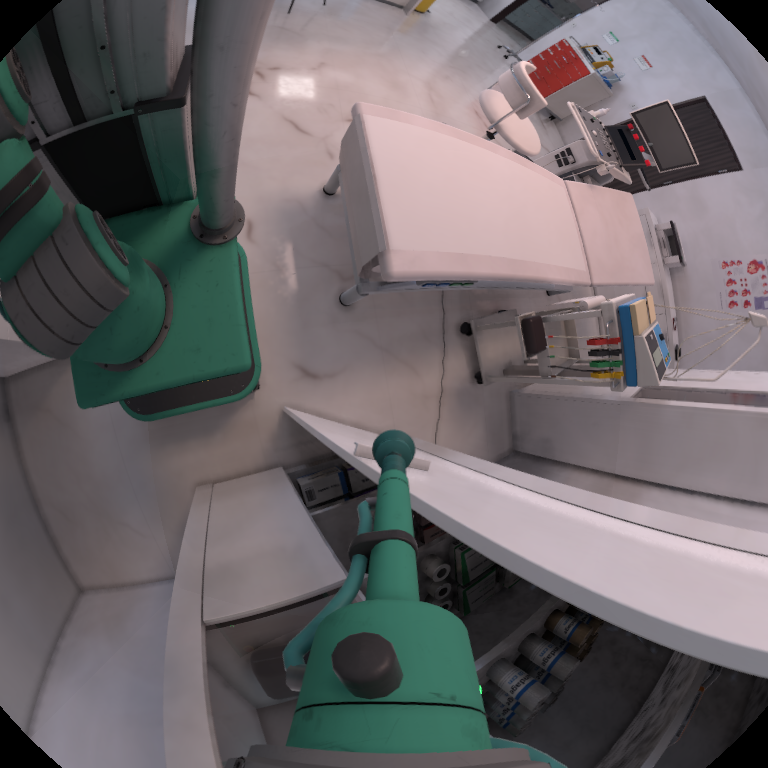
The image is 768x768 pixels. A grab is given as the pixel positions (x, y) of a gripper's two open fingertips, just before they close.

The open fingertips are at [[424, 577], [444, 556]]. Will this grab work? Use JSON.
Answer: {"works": true}

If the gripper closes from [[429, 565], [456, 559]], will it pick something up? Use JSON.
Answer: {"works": false, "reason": "finger_hits_object"}

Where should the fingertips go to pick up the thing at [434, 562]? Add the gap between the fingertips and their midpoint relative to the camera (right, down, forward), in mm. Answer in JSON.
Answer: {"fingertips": [[422, 576], [443, 554]], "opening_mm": 68, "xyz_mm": [108, 397, 572]}

